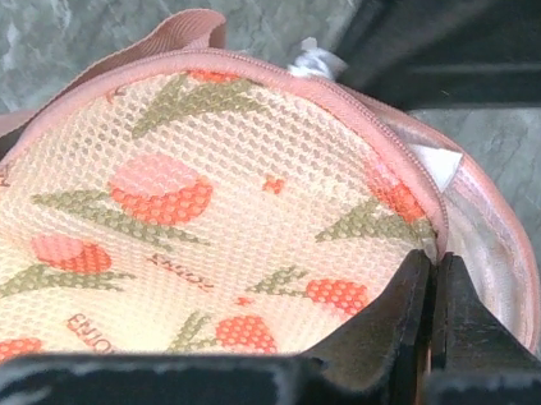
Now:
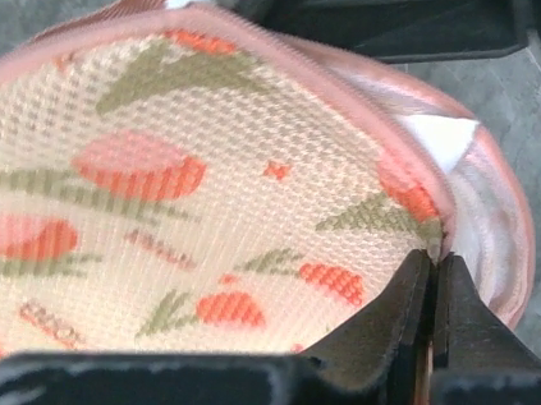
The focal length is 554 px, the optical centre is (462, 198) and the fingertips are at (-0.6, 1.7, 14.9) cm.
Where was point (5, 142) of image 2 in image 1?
[65, 164]
